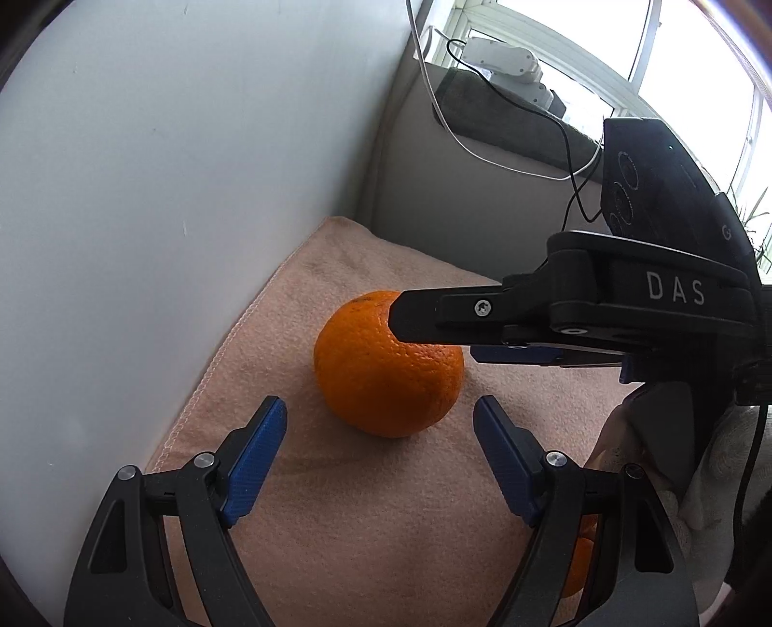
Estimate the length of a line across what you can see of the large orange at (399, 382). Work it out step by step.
Physical size ≈ 6.5 cm
Endpoints: (329, 319), (440, 419)
Size in pixels = √((440 − 329)² + (419 − 319)²) = 149 px
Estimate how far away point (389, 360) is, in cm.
11.3
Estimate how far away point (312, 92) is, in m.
0.120
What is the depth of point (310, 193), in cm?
19.6
